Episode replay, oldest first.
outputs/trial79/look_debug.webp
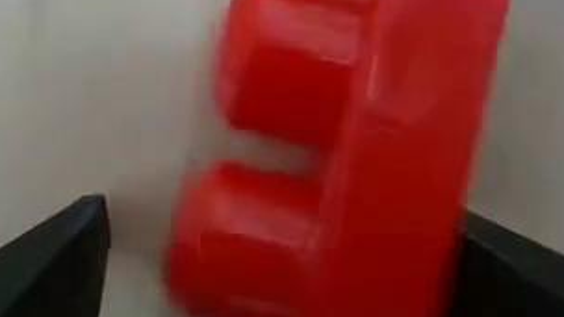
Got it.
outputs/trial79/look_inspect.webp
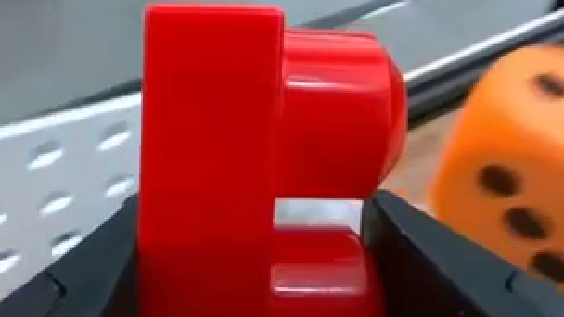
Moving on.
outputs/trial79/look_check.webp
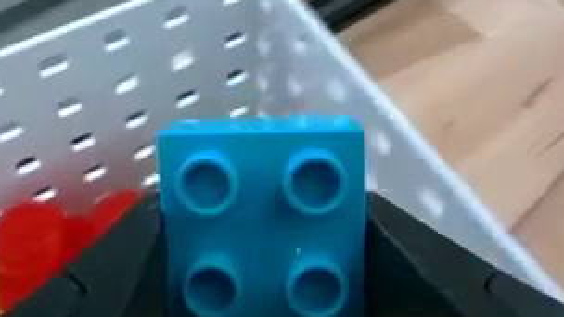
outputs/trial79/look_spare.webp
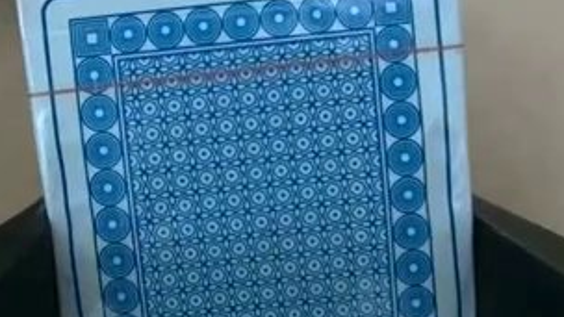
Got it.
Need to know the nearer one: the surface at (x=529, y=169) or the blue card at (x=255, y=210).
The blue card at (x=255, y=210).

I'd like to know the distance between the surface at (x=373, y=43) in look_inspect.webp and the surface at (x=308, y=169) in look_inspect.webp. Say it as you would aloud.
One inch.

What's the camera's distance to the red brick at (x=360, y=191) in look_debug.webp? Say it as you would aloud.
Three inches.

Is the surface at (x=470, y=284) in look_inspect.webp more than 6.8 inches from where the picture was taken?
No.

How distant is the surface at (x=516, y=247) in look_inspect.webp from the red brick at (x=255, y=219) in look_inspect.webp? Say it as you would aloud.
Eight inches.

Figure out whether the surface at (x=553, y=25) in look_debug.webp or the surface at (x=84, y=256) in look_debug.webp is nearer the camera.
The surface at (x=84, y=256) in look_debug.webp.

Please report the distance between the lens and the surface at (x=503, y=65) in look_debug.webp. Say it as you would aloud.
Five inches.

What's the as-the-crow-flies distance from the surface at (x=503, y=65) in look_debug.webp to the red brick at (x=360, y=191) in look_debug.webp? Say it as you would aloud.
Two inches.

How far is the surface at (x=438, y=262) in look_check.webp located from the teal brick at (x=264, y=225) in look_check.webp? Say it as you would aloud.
One inch.

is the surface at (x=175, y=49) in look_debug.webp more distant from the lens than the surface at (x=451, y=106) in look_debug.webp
Yes.

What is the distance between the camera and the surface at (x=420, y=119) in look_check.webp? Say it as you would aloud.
Twelve inches.

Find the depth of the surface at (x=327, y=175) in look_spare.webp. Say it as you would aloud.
Three inches.

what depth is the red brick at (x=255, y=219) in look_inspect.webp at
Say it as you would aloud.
Three inches.

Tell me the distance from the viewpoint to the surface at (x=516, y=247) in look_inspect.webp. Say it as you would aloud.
Eleven inches.

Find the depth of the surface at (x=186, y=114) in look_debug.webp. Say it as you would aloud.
Four inches.

